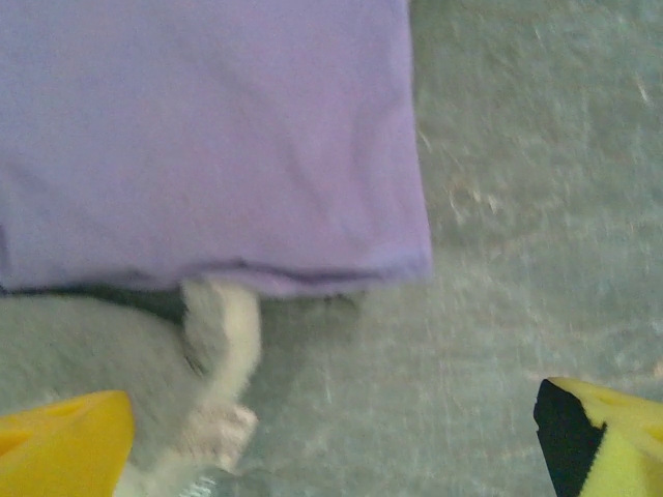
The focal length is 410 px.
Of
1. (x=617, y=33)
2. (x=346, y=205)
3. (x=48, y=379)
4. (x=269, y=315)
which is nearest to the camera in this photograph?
(x=48, y=379)

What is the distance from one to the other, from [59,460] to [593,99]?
341 millimetres

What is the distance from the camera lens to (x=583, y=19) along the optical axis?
280 mm

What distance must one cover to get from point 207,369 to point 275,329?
7.8 cm

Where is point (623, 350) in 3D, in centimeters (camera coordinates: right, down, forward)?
(20.2, 6.9, 27.4)

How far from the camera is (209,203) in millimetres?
190

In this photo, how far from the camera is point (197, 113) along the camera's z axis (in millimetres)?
191

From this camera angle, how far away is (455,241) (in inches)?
10.45

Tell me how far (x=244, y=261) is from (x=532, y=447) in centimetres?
22.8

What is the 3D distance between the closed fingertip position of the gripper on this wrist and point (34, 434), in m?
0.06

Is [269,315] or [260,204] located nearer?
[260,204]

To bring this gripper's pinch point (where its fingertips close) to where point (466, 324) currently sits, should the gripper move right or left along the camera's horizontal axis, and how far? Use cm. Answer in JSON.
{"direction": "right", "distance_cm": 9.0}

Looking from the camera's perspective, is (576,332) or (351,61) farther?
(576,332)

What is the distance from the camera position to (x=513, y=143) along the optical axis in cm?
27.2

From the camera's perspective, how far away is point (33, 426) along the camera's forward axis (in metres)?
0.07

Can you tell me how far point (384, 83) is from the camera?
18.7cm

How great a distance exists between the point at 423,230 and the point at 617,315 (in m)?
0.19

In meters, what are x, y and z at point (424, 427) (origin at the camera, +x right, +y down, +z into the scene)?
(0.063, 0.114, 0.259)

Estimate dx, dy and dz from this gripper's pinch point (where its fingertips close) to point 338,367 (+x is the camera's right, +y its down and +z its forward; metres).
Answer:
(0.006, 0.039, 0.162)

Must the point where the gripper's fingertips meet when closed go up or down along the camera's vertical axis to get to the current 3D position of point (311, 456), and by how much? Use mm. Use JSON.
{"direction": "down", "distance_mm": 94}

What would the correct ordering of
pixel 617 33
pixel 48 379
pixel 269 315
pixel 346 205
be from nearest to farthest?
pixel 48 379 → pixel 346 205 → pixel 269 315 → pixel 617 33

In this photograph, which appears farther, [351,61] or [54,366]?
[351,61]

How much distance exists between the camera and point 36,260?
0.19 meters

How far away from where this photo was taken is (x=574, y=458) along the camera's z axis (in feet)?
0.26

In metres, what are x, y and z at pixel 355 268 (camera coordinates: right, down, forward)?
(0.013, 0.009, 0.185)

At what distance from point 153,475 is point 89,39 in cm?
19.6

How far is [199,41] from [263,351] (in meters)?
0.17
